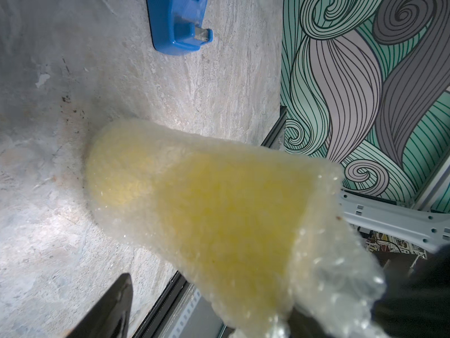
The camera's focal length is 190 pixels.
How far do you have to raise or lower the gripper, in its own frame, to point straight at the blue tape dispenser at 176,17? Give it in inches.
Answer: 5.1 in up
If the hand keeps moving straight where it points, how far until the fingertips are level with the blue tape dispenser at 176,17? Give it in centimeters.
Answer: ~15.6 cm
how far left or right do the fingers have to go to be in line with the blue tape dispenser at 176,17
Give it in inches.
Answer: 0.7 in left
